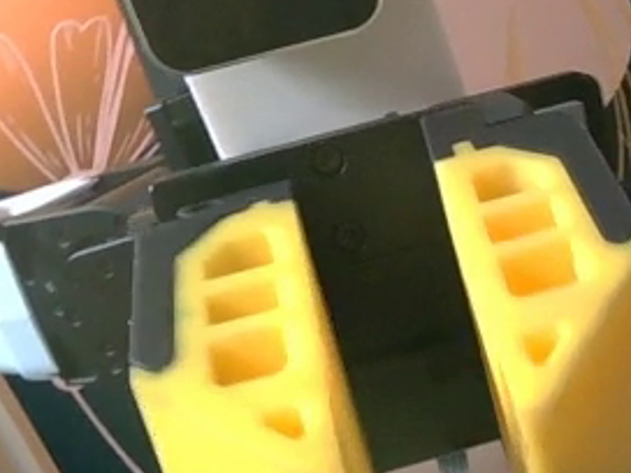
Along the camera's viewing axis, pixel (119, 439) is 82.5 cm out.
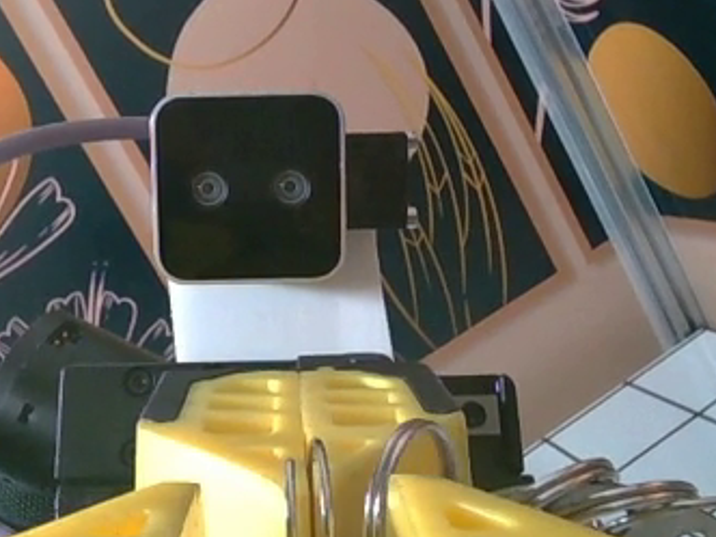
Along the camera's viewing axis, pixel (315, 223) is 19.2 cm out.
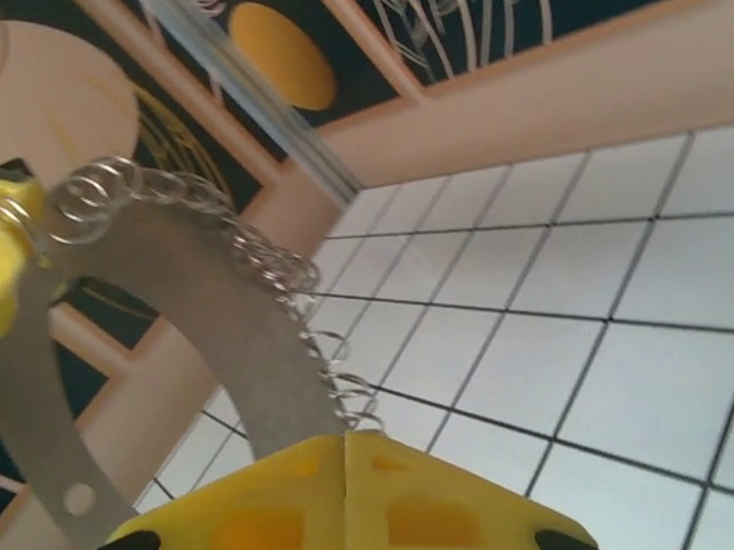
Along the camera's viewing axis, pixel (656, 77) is 53.5 cm out.
